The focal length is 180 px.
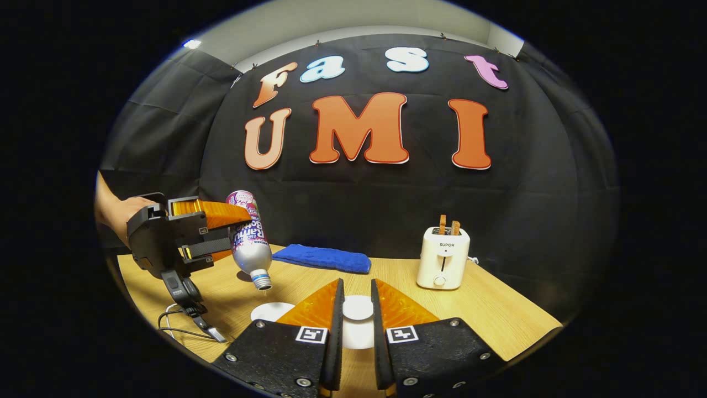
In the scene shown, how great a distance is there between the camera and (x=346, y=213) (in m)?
0.659

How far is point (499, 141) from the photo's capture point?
1.398ft

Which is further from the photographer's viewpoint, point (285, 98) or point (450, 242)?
point (285, 98)

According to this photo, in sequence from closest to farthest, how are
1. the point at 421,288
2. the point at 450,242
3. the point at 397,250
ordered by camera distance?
the point at 450,242 < the point at 421,288 < the point at 397,250

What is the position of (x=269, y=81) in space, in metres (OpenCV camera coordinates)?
(-0.520, -0.830, 0.705)

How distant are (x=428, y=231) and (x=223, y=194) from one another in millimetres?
1049

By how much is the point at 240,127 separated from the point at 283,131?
0.371 m

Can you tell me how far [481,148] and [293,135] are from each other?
74.5 centimetres

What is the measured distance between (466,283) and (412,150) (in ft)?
1.668

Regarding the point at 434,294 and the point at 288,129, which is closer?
the point at 434,294

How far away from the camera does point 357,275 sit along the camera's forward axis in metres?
0.516

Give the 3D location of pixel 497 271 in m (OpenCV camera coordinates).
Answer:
(0.575, 0.310, 0.486)

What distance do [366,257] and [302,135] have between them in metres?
0.618

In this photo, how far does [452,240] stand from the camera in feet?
1.187

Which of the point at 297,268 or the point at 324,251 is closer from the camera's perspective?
the point at 297,268

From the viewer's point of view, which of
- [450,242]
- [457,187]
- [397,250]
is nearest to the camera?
[450,242]

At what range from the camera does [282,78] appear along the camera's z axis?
2.222ft

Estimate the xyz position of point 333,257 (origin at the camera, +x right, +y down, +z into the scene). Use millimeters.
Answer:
(-80, 219, 606)

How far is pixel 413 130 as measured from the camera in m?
0.540

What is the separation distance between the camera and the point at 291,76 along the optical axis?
660mm

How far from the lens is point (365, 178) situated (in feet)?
2.042

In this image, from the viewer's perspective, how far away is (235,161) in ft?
2.553

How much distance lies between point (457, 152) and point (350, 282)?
1.899 ft
